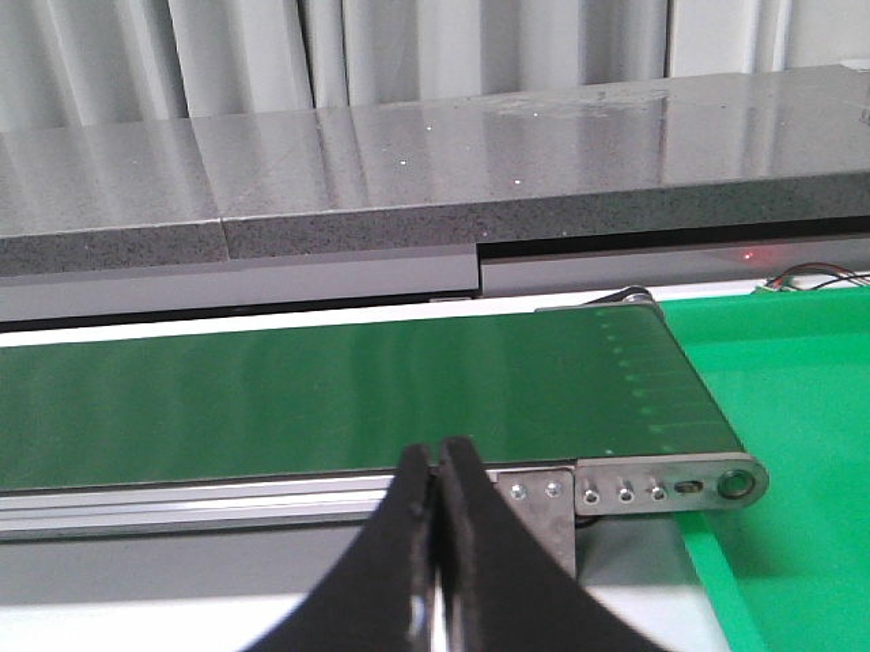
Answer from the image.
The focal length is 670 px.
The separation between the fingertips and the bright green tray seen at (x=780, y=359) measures 430 mm.
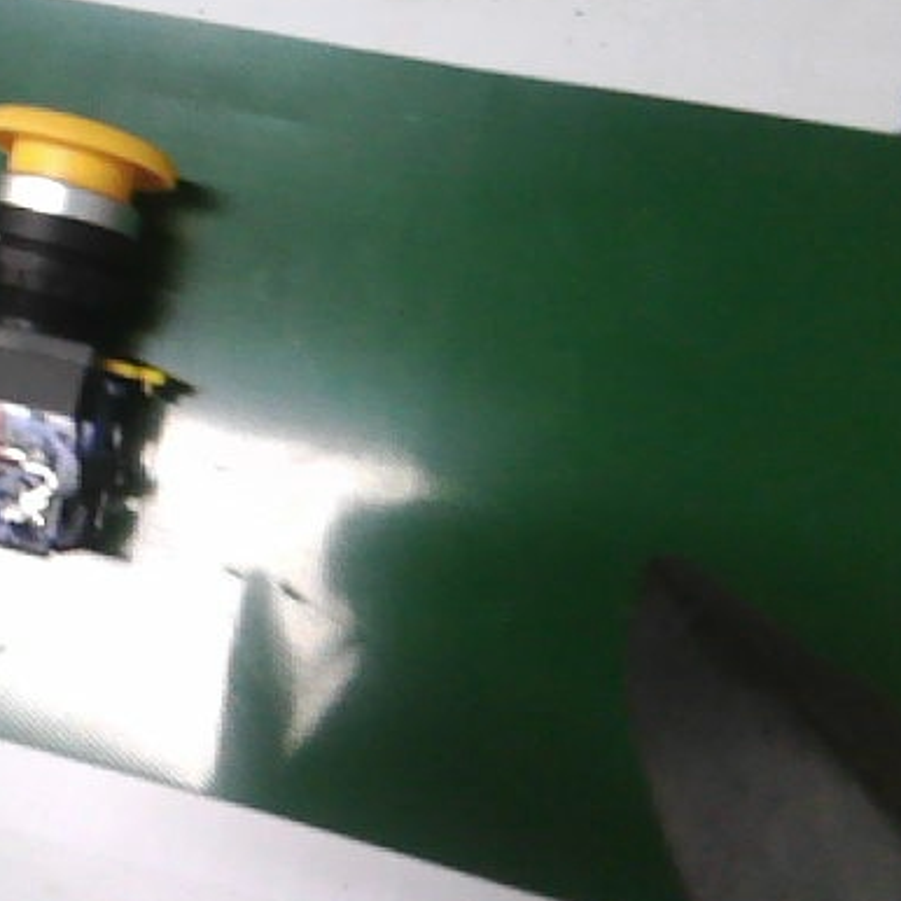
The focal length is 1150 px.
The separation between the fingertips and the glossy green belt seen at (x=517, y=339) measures 122 mm.
